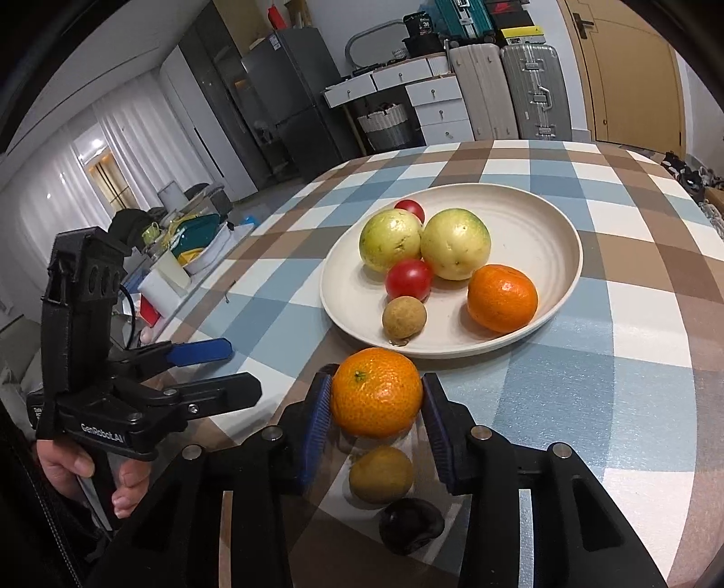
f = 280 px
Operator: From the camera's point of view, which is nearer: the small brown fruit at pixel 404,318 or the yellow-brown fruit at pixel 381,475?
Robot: The yellow-brown fruit.
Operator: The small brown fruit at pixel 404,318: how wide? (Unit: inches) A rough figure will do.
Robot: About 1 in.
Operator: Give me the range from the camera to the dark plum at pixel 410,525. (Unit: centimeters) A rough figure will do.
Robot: About 9 cm.
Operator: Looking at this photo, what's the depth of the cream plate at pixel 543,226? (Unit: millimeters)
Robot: About 187 mm.
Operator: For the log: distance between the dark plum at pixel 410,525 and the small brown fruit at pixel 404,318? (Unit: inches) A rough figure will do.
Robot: About 4 in.
